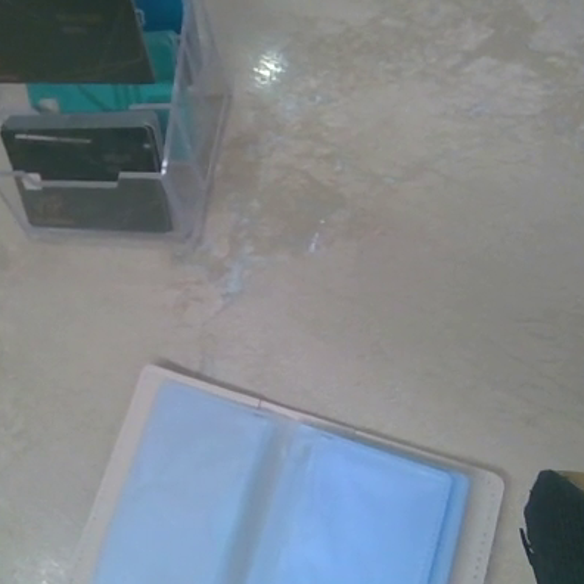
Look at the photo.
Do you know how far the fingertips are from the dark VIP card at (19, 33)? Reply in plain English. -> 185 mm in a straight line.
